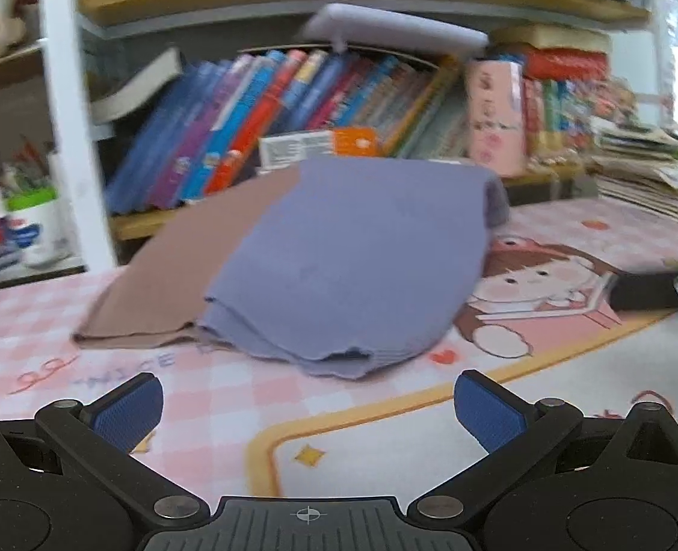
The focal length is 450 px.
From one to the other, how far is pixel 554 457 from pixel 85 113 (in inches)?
20.71

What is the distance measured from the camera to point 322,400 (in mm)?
244

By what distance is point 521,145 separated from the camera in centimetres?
57.8

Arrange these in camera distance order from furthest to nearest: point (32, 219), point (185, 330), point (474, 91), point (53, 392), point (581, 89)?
point (581, 89) → point (474, 91) → point (32, 219) → point (185, 330) → point (53, 392)

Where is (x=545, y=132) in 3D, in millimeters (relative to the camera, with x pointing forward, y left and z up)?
(685, -357, 242)

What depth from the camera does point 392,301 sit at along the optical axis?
0.32 metres

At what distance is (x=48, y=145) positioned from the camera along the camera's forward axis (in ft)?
2.04

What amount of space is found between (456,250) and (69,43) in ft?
1.52

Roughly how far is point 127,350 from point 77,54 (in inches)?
13.61

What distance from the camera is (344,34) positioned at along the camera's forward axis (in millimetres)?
500

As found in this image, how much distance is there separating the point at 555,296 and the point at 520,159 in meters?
0.32

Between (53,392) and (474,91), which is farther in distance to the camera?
(474,91)

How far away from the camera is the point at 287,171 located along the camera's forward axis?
408 mm

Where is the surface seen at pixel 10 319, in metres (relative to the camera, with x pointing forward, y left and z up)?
(0.368, 0.333, -0.047)

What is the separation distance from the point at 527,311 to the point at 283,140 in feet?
1.14

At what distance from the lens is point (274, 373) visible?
272 millimetres

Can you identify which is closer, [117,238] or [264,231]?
[264,231]

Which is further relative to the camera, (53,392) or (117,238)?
(117,238)

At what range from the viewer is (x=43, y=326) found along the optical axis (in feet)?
1.15

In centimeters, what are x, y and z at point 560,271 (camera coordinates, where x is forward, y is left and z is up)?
(37.7, -20.3, 0.3)

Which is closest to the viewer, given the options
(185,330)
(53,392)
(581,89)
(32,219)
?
(53,392)

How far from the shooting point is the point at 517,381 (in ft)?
0.79

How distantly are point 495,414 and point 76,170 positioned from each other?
1.631 ft
